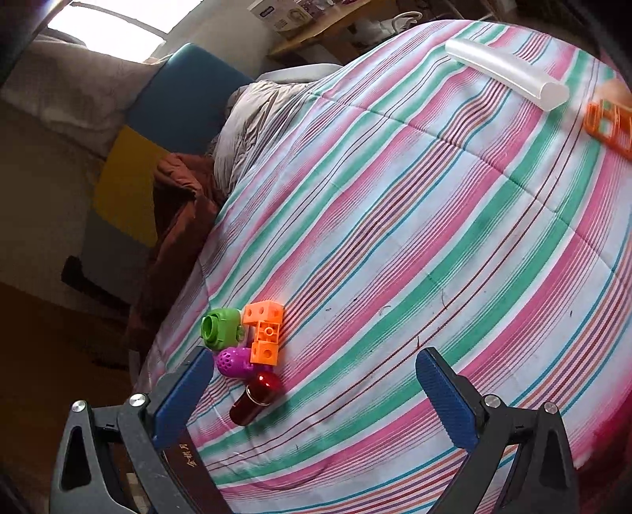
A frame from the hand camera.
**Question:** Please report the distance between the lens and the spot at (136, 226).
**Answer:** Approximately 30.1 in.

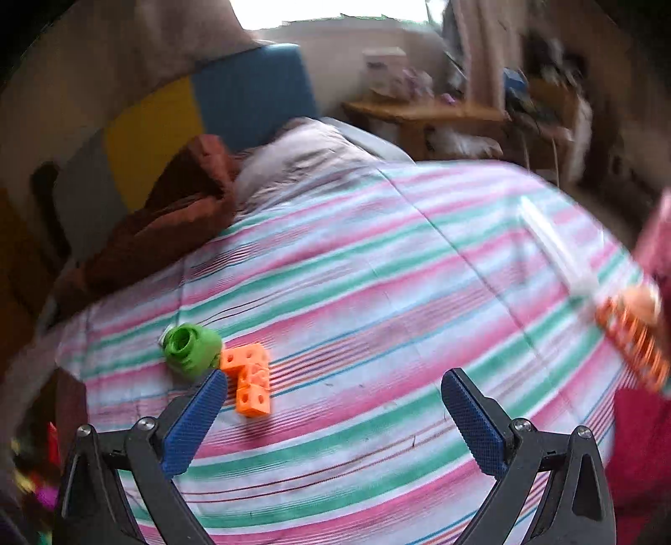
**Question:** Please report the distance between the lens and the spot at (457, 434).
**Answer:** Approximately 6.0 in.

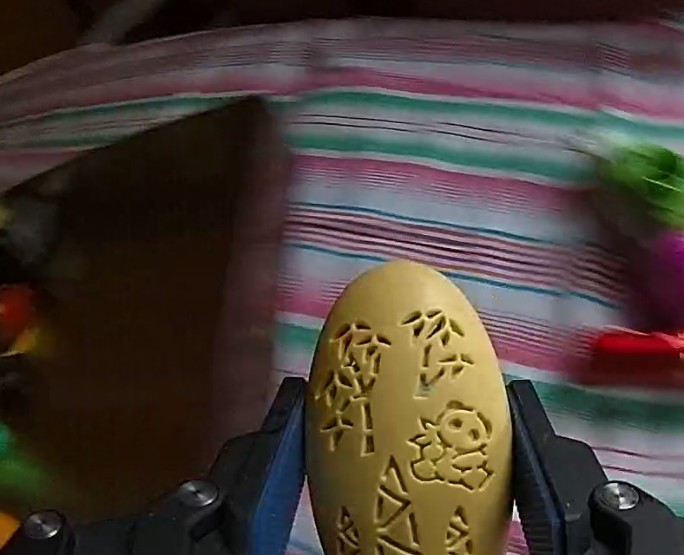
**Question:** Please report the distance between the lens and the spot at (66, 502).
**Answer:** Approximately 10.4 in.

